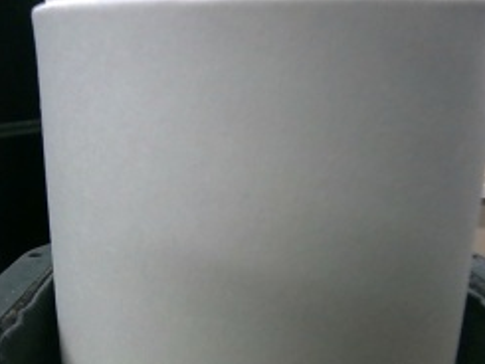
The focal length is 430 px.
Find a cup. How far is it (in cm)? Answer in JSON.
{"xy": [270, 125], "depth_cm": 4.9}
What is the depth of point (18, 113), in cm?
124.9
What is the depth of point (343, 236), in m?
0.05
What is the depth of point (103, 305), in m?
0.06
